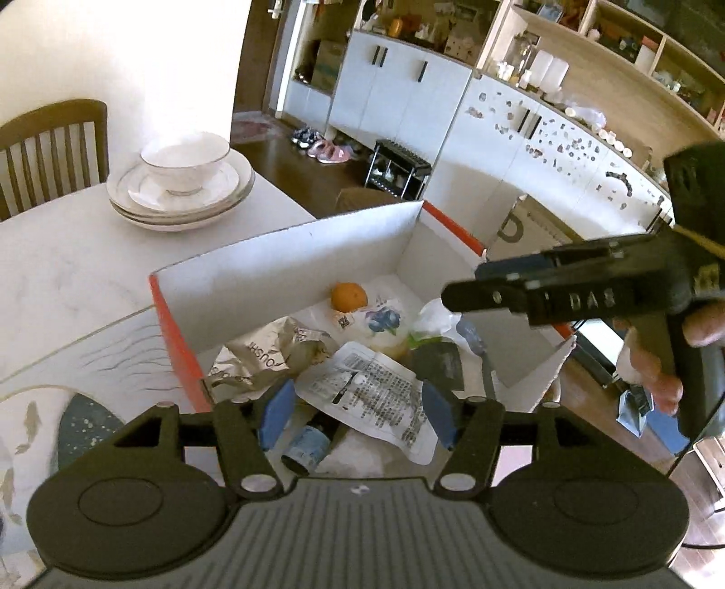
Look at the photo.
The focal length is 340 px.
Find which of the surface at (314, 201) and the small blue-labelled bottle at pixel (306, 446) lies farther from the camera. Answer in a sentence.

The surface at (314, 201) is further away.

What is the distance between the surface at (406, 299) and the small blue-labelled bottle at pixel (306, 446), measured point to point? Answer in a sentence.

I get 0.224 meters.

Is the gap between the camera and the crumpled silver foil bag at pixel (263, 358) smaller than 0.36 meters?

Yes.

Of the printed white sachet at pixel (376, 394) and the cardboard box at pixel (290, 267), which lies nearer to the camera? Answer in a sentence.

The printed white sachet is nearer the lens.

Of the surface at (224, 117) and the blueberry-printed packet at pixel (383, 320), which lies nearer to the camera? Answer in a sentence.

The blueberry-printed packet at pixel (383, 320) is in front.

